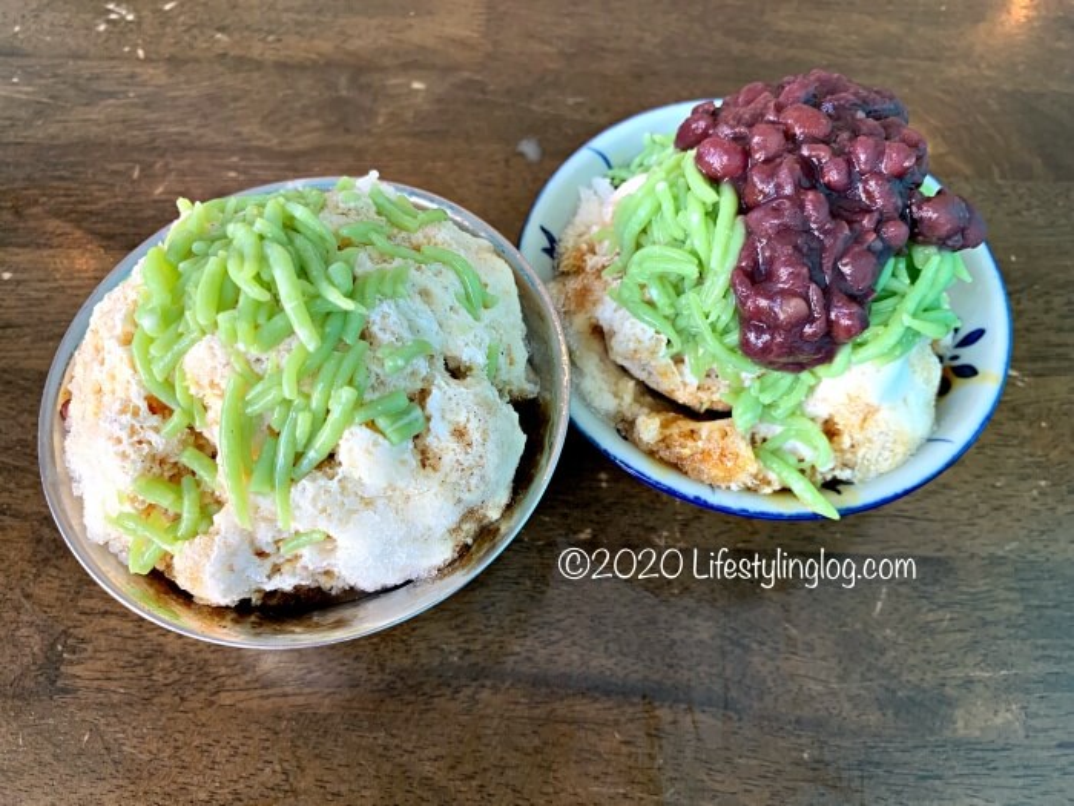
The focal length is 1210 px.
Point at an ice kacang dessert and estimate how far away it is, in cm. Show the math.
Pixel: (299, 395)
Opposite edges: (74, 478), (520, 317)
Size in the image = sqrt((520 - 74)^2 + (478 - 317)^2) = 474 px
Physical size: about 10.9 cm
Depth = focal length * physical size / size in the image = 1210 * 10.9 / 474 = 27.8 cm
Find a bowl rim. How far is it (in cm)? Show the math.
Pixel: (456, 578)
Opposite edges: (42, 481), (566, 375)
Size in the image = sqrt((566 - 42)^2 + (481 - 375)^2) = 535 px
Physical size: about 14.0 cm
Depth = focal length * physical size / size in the image = 1210 * 14.0 / 535 = 31.7 cm
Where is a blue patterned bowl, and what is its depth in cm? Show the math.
Pixel: (956, 387)
Opposite edges: (523, 226), (979, 433)
Size in the image = sqrt((979 - 523)^2 + (433 - 226)^2) = 501 px
Physical size: about 14.6 cm
Depth = focal length * physical size / size in the image = 1210 * 14.6 / 501 = 35.3 cm
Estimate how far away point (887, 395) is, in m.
0.332
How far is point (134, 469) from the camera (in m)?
0.276
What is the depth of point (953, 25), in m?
0.453
